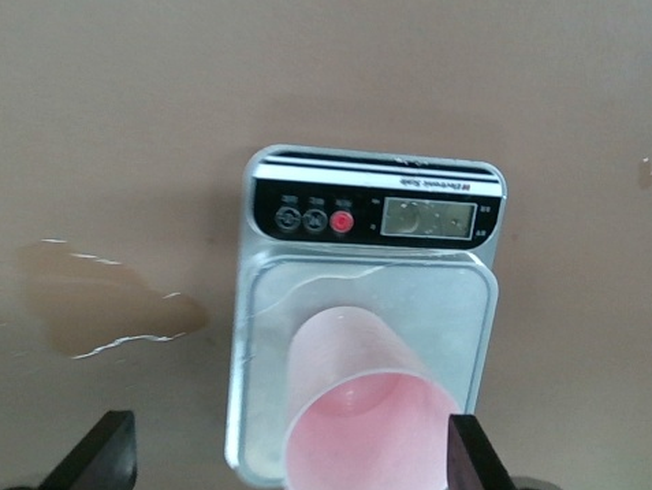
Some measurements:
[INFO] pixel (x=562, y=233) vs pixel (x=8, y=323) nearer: pixel (x=8, y=323)
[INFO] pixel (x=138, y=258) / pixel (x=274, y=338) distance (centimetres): 8.8
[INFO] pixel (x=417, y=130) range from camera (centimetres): 30.2
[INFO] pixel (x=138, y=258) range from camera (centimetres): 29.6
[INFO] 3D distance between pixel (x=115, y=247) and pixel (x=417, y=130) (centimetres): 18.1
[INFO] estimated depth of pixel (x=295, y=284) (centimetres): 28.3
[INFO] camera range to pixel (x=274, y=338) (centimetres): 28.9
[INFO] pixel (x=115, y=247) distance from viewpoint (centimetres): 29.1
